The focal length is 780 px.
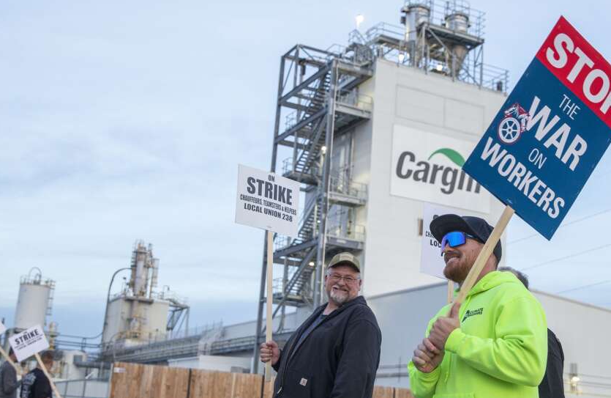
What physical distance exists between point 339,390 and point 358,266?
1.16 metres

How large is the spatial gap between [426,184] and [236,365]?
13.2 meters

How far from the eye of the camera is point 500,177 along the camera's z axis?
13.6ft

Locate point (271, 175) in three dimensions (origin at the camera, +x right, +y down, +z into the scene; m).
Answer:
(-0.35, -0.24, 7.93)

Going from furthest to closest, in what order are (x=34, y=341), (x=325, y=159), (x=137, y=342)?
(x=137, y=342)
(x=325, y=159)
(x=34, y=341)

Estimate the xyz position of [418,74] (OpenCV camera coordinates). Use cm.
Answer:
(566, -621, 3890)

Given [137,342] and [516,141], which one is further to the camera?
[137,342]

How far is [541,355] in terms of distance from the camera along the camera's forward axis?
137 inches

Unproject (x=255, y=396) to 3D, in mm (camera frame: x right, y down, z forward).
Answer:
(-1121, 4373, 17248)

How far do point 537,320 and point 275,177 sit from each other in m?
4.68

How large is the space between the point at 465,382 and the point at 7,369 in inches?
339

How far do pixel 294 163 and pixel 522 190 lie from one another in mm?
34830

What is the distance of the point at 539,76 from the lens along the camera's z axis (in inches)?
163

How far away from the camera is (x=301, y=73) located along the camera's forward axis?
40.1 metres

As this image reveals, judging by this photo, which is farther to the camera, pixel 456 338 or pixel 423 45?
pixel 423 45

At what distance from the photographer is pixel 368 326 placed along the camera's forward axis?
5390 millimetres

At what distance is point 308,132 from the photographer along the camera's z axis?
39369mm

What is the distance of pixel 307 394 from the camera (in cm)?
531

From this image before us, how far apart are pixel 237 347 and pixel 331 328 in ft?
120

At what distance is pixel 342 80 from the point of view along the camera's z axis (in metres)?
39.9

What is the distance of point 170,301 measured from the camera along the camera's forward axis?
65.1 meters

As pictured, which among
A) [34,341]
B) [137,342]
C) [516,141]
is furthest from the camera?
[137,342]
